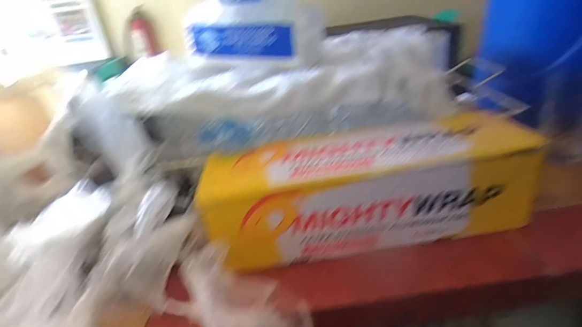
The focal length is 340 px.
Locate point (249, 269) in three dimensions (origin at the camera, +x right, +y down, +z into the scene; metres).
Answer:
(-0.047, 0.117, 0.380)

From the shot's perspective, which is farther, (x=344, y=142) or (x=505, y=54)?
(x=505, y=54)

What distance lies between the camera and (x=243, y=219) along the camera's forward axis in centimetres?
35.5

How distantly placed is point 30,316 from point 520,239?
0.489 metres

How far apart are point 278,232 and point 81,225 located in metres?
0.183

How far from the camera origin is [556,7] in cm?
45.3

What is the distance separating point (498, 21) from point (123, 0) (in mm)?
2437

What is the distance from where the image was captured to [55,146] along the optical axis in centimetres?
42.8

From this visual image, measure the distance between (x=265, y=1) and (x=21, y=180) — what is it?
0.412 meters

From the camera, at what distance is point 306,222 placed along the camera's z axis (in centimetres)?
36.8

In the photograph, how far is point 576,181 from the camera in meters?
0.447

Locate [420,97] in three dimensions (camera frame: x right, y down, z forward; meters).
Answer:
(0.161, -0.082, 0.426)

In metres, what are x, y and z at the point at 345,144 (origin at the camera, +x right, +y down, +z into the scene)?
(0.063, -0.022, 0.395)

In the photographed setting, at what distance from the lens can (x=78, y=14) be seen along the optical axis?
7.834 ft

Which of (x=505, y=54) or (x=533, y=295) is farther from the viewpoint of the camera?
(x=505, y=54)

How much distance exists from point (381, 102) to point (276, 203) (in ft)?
0.613

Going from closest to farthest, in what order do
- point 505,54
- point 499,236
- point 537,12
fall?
point 499,236 < point 537,12 < point 505,54

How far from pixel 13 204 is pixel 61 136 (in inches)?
3.91

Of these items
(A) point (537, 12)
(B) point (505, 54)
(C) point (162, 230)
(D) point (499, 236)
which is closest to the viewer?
(C) point (162, 230)

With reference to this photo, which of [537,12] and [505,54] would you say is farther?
[505,54]

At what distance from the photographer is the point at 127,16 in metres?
2.414

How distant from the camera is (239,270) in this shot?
37.8cm

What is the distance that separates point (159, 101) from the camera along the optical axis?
16.82 inches
